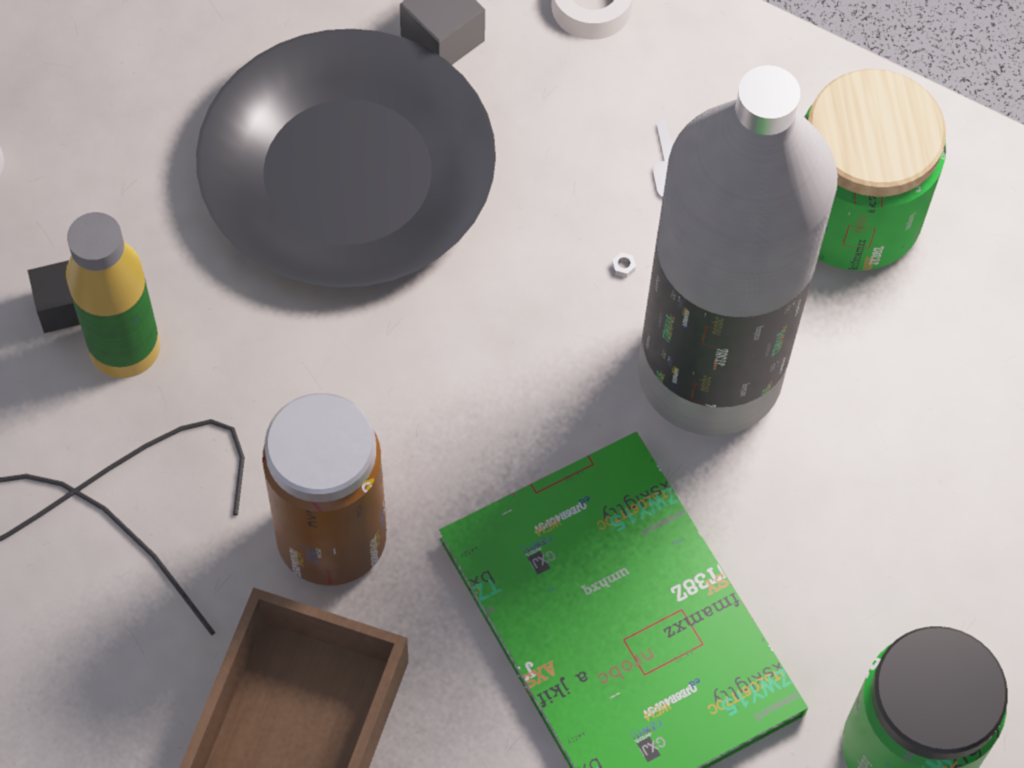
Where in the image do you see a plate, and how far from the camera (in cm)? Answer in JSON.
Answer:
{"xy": [346, 157], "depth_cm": 154.1}

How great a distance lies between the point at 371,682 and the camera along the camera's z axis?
139.5 centimetres

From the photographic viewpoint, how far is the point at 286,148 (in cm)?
154.3

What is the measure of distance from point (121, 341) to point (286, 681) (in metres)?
0.220

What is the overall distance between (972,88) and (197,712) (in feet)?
4.105

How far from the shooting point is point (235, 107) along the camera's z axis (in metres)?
1.539

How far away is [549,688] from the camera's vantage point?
54.45 inches

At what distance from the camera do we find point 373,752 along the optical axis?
137.5 cm

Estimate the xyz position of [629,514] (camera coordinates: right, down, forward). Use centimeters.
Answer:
(6.8, 7.5, 142.9)

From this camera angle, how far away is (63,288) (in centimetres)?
147.0

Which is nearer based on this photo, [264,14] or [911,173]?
[911,173]

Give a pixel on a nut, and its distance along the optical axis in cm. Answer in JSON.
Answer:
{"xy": [626, 259], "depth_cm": 151.4}

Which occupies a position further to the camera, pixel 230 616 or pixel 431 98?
pixel 431 98

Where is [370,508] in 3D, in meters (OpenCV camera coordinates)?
(-0.077, 0.068, 1.347)

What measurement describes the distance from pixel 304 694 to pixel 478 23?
1.461 ft

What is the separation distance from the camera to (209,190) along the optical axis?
4.947ft

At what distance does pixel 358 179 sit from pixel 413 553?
250 mm

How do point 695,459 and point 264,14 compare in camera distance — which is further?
point 264,14

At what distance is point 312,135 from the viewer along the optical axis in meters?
1.547
